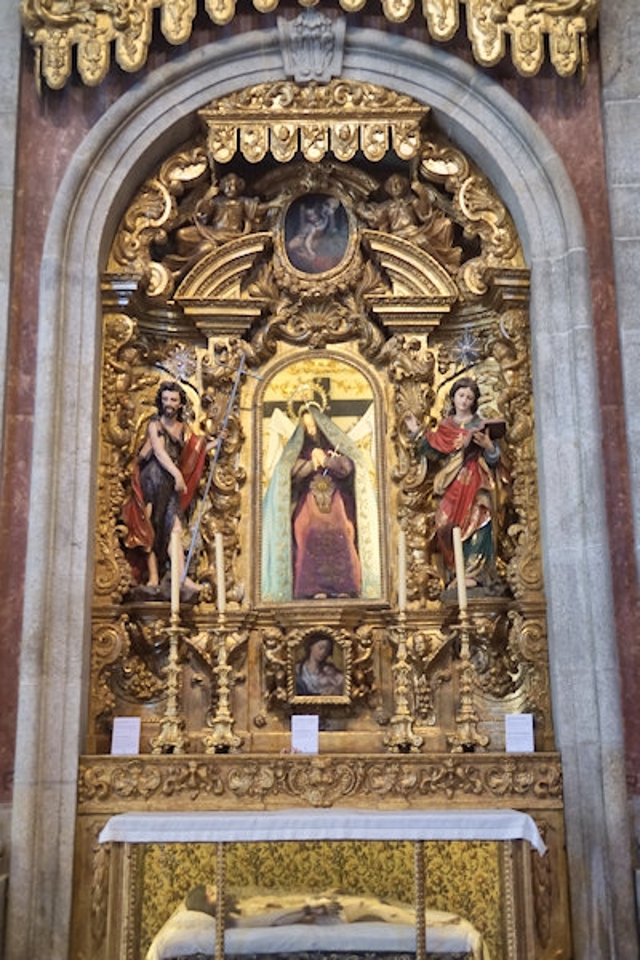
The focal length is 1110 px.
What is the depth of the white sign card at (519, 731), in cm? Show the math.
Edges: (519, 713), (519, 754)
Physical size ≈ 25.4 cm
Size in pixels = 754 − 713 = 41 px
Distance = focal length × physical size ÷ size in pixels = 1110 × 25.4 ÷ 41 = 687.7 cm
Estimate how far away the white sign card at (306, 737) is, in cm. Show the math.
Edges: (304, 714), (304, 755)
Physical size ≈ 25.7 cm
Size in pixels = 755 − 714 = 41 px
Distance = focal length × physical size ÷ size in pixels = 1110 × 25.7 ÷ 41 = 695.8 cm
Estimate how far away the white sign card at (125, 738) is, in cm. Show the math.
Edges: (125, 716), (125, 756)
Physical size ≈ 25.3 cm
Size in pixels = 756 − 716 = 40 px
Distance = focal length × physical size ÷ size in pixels = 1110 × 25.3 ÷ 40 = 702.1 cm
